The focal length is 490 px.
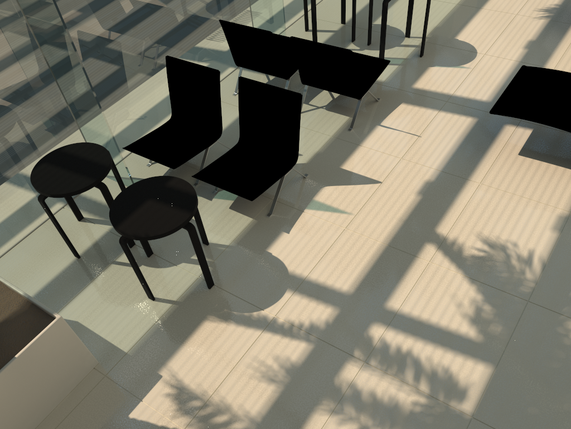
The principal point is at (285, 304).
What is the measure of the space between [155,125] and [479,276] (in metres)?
3.92

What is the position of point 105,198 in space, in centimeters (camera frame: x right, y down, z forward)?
(-150, -89, 406)

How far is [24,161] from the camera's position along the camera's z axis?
4450 mm

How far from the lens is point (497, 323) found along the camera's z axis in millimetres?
3716

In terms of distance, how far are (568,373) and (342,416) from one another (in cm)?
162

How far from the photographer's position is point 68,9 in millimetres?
4216

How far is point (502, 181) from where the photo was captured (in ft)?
15.2

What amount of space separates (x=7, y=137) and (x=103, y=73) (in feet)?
3.78

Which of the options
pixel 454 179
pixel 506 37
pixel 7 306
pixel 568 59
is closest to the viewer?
pixel 7 306

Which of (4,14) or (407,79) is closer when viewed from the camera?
(4,14)

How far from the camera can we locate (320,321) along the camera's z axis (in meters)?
3.88

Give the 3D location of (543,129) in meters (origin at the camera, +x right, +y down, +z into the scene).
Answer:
(2.67, -1.81, 5.02)

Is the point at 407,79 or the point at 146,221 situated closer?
the point at 146,221

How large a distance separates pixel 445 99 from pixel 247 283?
330 centimetres

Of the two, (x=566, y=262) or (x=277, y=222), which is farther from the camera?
(x=277, y=222)

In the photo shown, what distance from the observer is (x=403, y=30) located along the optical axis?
6.51 m

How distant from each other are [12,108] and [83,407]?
8.68ft

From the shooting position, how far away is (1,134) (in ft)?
13.7

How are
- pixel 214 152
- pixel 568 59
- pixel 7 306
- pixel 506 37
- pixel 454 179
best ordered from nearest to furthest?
pixel 7 306
pixel 454 179
pixel 214 152
pixel 568 59
pixel 506 37

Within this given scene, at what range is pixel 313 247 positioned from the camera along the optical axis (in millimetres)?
4350

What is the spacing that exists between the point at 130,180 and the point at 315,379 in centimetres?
290

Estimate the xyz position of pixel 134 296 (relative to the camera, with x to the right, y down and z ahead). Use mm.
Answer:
(-1310, -71, 4206)

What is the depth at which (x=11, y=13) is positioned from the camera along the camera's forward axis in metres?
3.86
